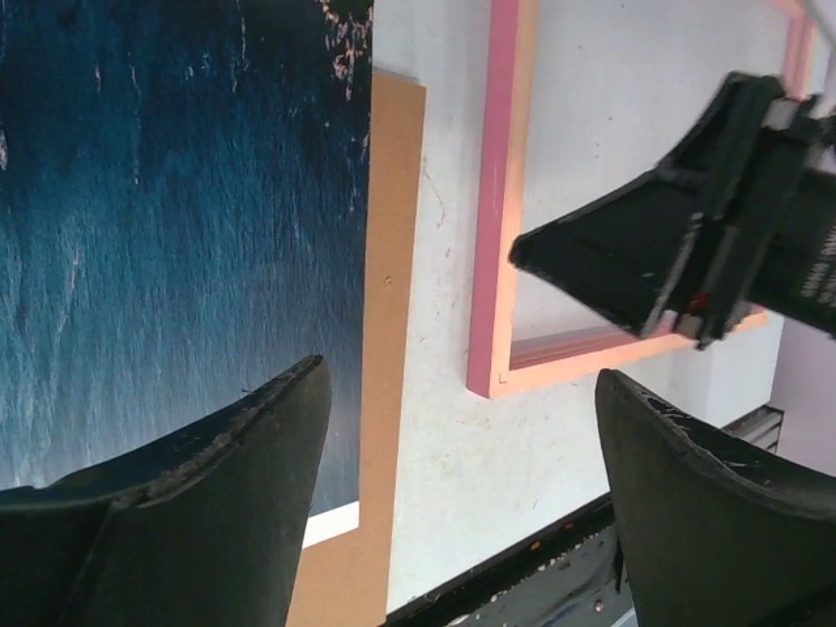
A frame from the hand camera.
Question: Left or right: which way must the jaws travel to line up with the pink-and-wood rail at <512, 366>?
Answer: Right.

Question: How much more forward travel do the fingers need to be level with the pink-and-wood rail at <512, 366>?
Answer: 11.8 centimetres.

